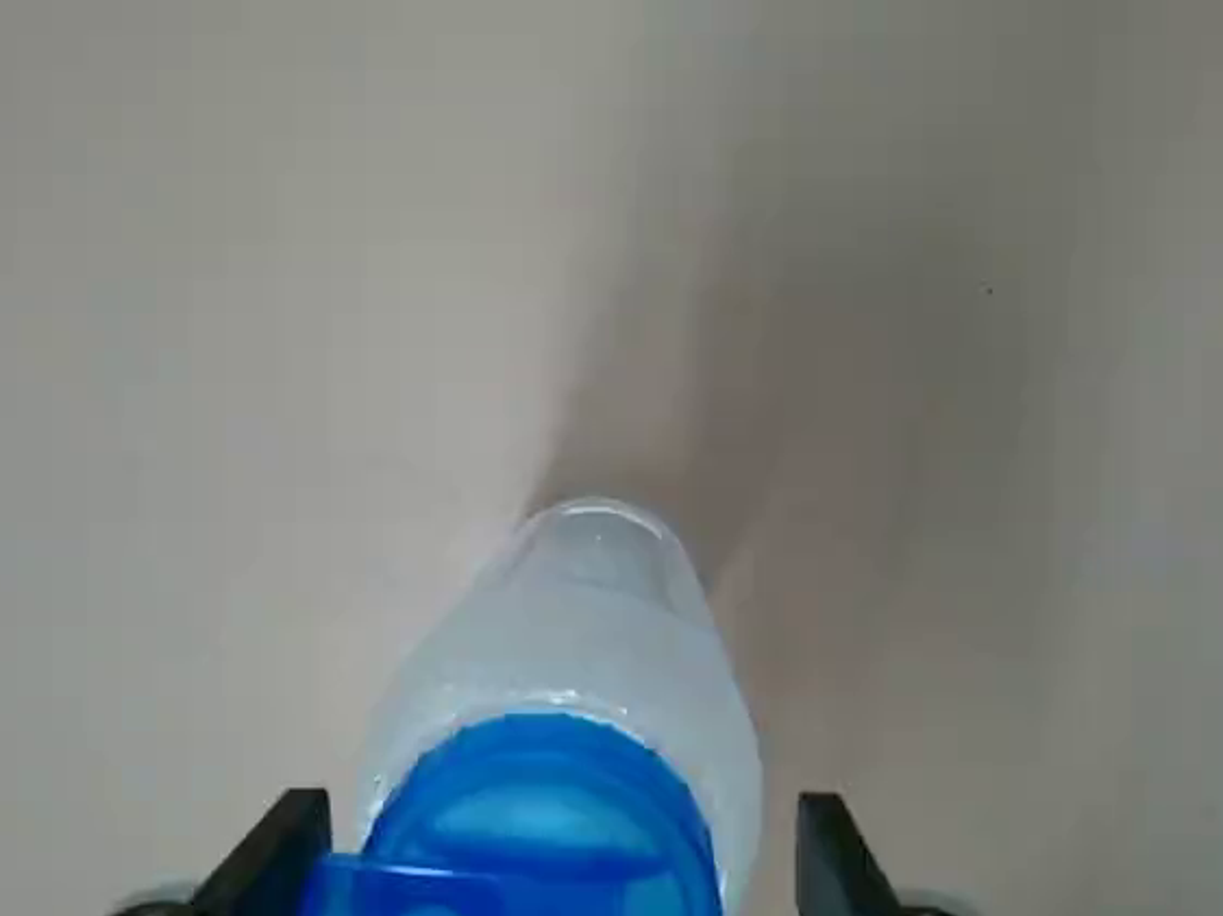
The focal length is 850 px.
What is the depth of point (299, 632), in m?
0.378
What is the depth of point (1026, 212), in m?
0.348
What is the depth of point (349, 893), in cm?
12.8
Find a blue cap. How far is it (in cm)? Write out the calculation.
Location: (529, 897)
Endpoints: (310, 879), (717, 879)
Size in pixels = 717 − 310 = 407 px
Real size ≈ 6.4 cm
Depth = focal length × real size ÷ size in pixels = 850 × 6.4 ÷ 407 = 13.4 cm
